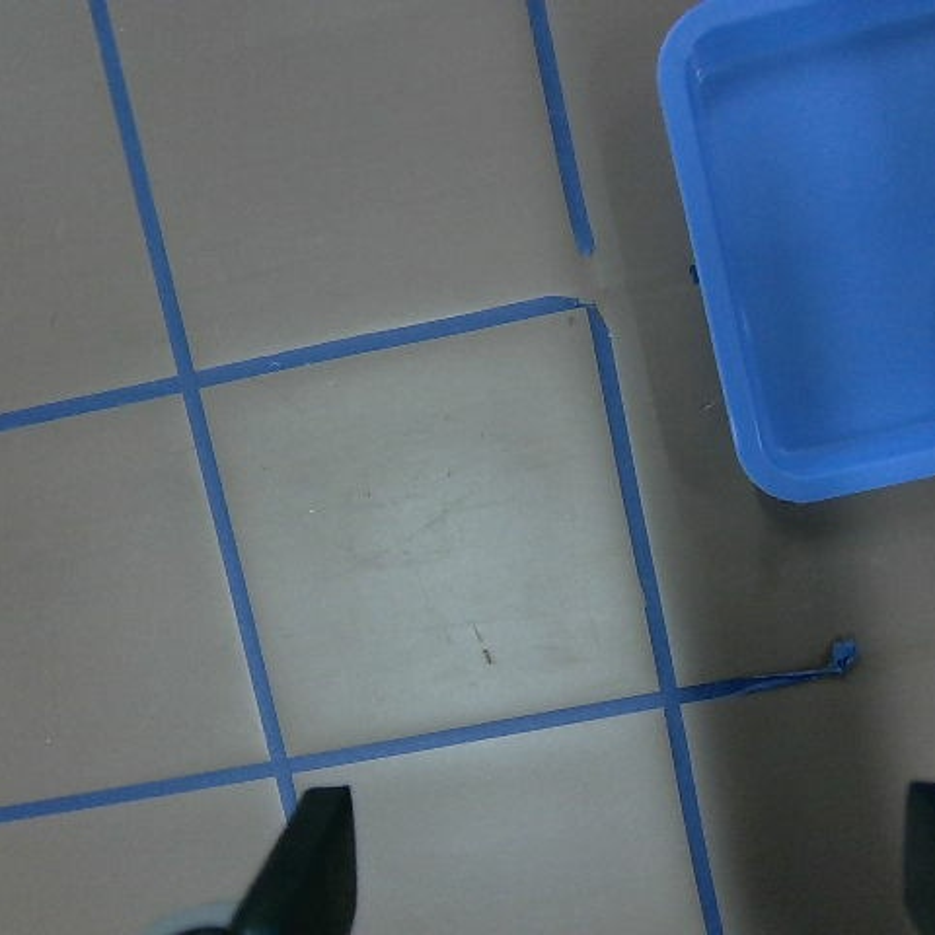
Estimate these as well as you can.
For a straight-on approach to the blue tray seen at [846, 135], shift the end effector 14 cm right and 20 cm up.
